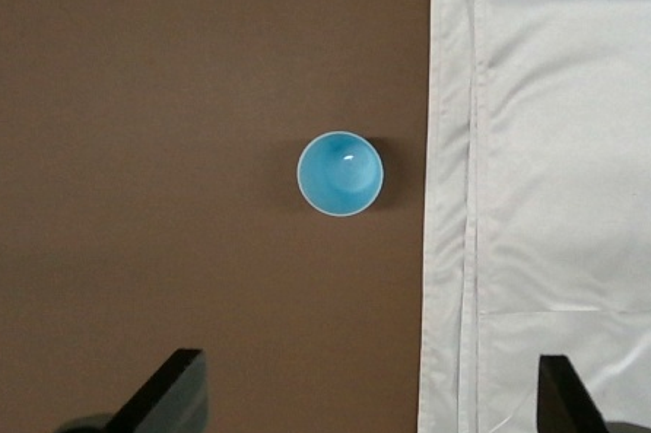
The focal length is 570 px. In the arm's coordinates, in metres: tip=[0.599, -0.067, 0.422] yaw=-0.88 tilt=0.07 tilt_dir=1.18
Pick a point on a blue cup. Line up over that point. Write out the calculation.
Blue cup: at (339, 175)
Where the gripper would land: (412, 213)
Offset right in the picture ≈ -0.075 m
Offset up in the picture ≈ 0.043 m
Picture right, in the arm's axes = (cos(yaw), sin(yaw)) = (cos(-0.88), sin(-0.88)) = (0.637, -0.771)
Picture up, in the arm's axes = (-sin(yaw), cos(yaw)) = (0.771, 0.637)
Move = offset right × picture right + offset up × picture up = -0.075 × (0.637, -0.771) + 0.043 × (0.771, 0.637) = (-0.015, 0.085) m
Goal = tip + move = (0.599, -0.067) + (-0.015, 0.085) = (0.584, 0.018) m
Distance to move = √((-0.015)² + 0.085²) = 0.086 m
Lined up to begin with (within 0.02 m)? 0.086 ≥ 0.02, so no
